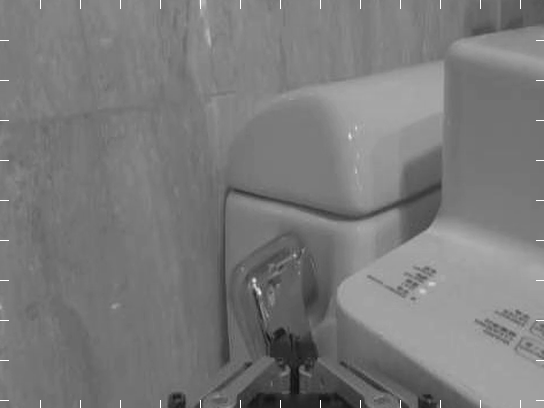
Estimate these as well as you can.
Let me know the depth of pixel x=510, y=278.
7.0 inches.
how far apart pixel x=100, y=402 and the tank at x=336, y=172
10.2 inches.
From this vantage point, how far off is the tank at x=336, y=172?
10.0 inches.
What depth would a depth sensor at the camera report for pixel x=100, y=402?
13.0 inches.
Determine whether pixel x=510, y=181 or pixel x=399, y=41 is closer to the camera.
Pixel x=510, y=181.
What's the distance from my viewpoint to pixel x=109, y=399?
13.1 inches.
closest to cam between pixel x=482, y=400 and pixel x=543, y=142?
Pixel x=482, y=400.
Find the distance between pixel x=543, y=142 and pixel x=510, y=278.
2.0 inches.
